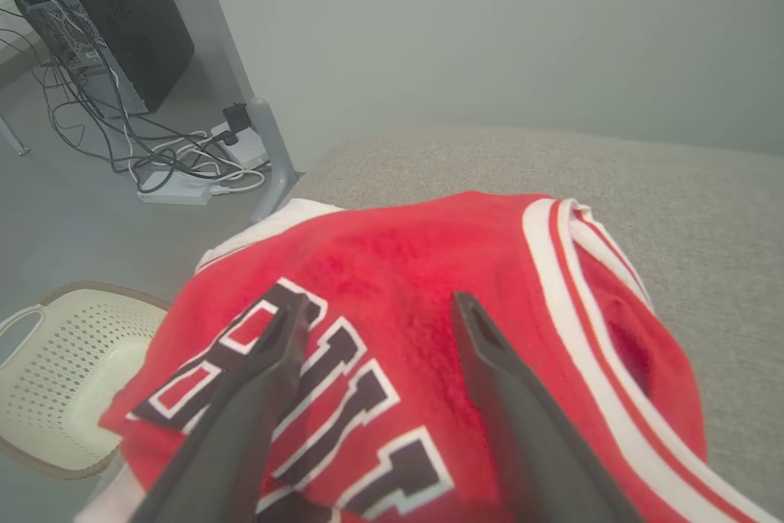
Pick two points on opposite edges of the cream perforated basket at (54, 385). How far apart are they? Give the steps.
Physical size: about 25.0 cm
Endpoints: (26, 464), (92, 283)
Size in the image = sqrt((92 - 26)^2 + (464 - 283)^2) = 193 px
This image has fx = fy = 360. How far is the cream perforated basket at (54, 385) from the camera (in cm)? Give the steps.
Depth = focal length * physical size / size in the image = 360 * 25.0 / 193 = 46.6 cm
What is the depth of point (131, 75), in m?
1.00
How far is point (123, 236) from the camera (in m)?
0.79
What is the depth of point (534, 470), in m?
0.06
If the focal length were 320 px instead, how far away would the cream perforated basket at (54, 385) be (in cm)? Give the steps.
Depth = focal length * physical size / size in the image = 320 * 25.0 / 193 = 41.5 cm
